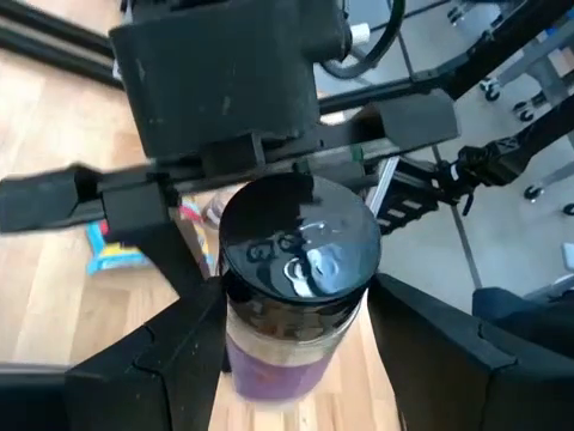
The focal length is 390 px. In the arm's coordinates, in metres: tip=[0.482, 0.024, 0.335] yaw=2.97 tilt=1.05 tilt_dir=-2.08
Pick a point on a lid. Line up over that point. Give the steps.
Lid: at (294, 241)
Going straight down, the gripper lands at: (93, 425)
Error right in the image ≈ -0.008 m, ignoring height (the point only appears right of the landing spot because of the viewpoint)
Error up in the image ≈ 0.006 m
Image right, in the arm's axes = (cos(yaw), sin(yaw)) = (cos(2.97), sin(2.97)) = (-0.985, 0.171)
Image up, in the arm's axes = (-sin(yaw), cos(yaw)) = (-0.171, -0.985)
Move = error right × image right + error up × image up = -0.008 × (-0.985, 0.171) + 0.006 × (-0.171, -0.985) = (0.007, -0.007) m
New position = tip + move = (0.482, 0.024) + (0.007, -0.007) = (0.489, 0.017) m
Length of the move = √(0.007² + (-0.007)²) = 0.010 m
Lined up before moving (within 0.02 m)? 0.010 < 0.02, so yes
